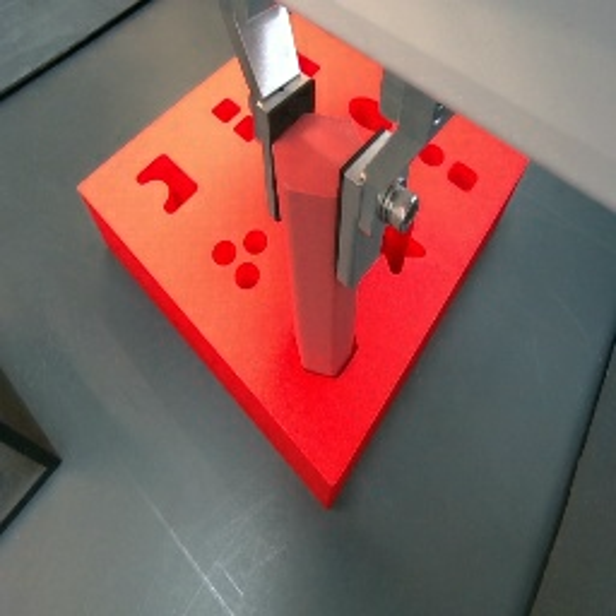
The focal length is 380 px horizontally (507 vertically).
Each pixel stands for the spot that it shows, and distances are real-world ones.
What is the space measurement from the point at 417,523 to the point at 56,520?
21.3cm

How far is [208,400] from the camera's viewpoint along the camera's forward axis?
0.817 ft

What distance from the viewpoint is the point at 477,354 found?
0.857ft

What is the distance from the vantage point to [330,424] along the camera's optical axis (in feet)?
0.633

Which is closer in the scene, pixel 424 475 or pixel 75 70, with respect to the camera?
pixel 424 475

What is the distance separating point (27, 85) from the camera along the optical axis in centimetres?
38.0

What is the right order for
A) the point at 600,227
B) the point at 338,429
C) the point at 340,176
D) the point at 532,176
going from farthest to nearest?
1. the point at 532,176
2. the point at 600,227
3. the point at 338,429
4. the point at 340,176

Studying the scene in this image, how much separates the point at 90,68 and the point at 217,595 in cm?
40.1

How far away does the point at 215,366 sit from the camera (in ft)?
0.781

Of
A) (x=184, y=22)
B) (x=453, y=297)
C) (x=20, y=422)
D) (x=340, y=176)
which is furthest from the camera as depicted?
(x=184, y=22)

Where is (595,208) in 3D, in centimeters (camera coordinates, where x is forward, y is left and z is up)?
(31.4, -24.9, 6.3)

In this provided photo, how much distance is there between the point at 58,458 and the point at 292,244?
191 millimetres

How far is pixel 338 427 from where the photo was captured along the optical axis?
19.2cm

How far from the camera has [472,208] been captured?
0.821ft

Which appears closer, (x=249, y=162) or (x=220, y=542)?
(x=220, y=542)

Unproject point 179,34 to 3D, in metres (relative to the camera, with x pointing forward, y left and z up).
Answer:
(0.415, 0.136, 0.228)

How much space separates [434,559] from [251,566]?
0.340ft

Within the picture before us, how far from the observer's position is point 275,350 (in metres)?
0.209

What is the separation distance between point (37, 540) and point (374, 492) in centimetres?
19.8

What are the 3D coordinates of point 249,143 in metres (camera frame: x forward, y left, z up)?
(0.275, 0.038, 0.091)

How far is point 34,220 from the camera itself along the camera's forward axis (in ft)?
1.018

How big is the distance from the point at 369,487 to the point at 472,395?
8.5 cm

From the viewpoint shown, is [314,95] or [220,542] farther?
[220,542]
